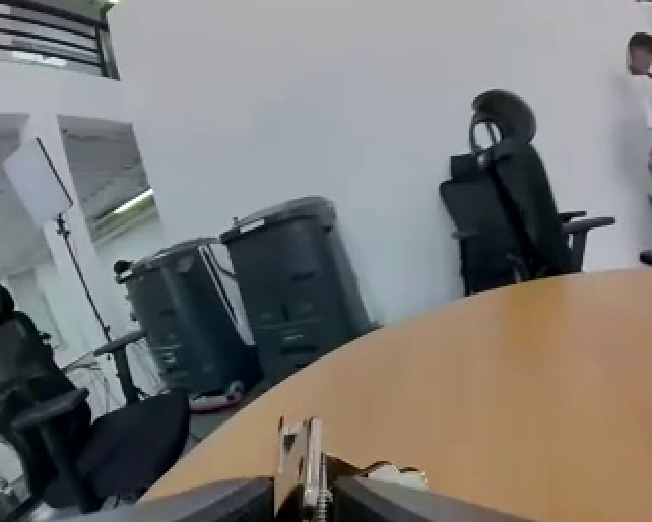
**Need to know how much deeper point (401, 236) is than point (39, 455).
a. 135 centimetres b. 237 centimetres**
a

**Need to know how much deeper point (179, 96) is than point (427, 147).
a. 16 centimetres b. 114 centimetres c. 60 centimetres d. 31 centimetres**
d

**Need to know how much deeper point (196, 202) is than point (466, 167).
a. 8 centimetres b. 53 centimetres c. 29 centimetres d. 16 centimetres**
b

